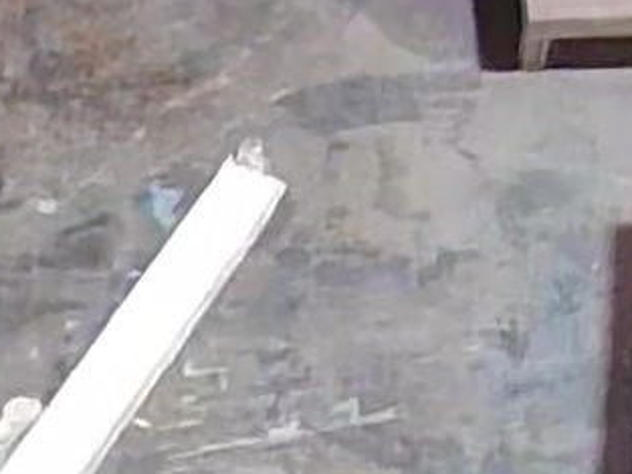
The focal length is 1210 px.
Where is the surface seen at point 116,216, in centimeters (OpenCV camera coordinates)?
(-10.9, -1.1, 67.8)

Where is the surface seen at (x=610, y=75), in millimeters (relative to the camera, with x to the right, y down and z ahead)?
(174, -96, 709)

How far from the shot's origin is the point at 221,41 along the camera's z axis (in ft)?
2.418

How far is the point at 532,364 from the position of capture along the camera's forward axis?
24.80 inches

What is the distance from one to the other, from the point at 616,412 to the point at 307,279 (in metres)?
0.180

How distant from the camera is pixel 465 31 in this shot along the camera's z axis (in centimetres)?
71.6

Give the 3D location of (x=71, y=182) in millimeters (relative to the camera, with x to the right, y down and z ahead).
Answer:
(-135, -30, 688)

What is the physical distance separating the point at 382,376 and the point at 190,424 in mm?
102

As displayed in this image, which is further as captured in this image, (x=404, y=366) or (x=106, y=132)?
(x=106, y=132)

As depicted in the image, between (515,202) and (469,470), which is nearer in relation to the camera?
(469,470)

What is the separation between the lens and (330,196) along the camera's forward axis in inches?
26.92

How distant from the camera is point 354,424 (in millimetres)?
621

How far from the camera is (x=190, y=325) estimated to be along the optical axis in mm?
644

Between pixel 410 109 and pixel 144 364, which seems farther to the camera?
pixel 410 109

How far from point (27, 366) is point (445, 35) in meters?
0.303

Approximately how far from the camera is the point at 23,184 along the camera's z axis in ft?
2.259

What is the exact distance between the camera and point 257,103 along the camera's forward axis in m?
0.712

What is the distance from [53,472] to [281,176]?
0.671 ft

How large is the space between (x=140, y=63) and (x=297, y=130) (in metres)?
0.107

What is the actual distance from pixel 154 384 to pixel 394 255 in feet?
0.482

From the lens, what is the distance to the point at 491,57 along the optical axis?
2.338 ft
